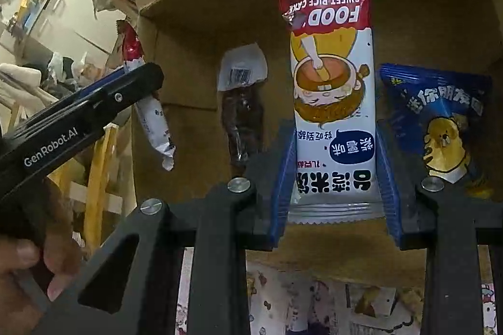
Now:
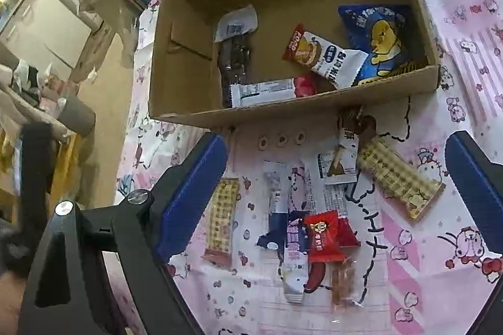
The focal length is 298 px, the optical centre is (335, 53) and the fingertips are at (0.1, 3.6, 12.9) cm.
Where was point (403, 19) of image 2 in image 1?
[481, 109]
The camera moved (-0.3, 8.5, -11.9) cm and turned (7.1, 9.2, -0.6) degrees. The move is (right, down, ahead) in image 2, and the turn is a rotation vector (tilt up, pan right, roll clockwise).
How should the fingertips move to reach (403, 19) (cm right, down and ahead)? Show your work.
In image 1: (481, 109)
Lens distortion: significant, but it mostly cancels in the depth
Corrected for the turn = (481, 109) rotated by (-7.1, -9.2, 0.6) degrees = (428, 145)
Parallax in y = 145 - 19 = 126 px
Pixels from centre = 145 - 53 = 92 px
Depth = (focal length * move down - pixels from centre * move ahead) / parallax = (298 * 8.5 - 92 * (-11.9)) / 126 = (2533 - (-1094.8)) / 126 = 3627.8 / 126 = 28.8 cm
Right of the camera ~ 6.7 cm
Down from the camera ~ -3.4 cm
From the fingertips = (right, down, depth) - fingertips = (6.7, -3.4, 28.8) - (0.1, 3.6, 12.9) = (6.6, -7.0, 15.9) cm
If I closed now, would that point be between the fingertips? no
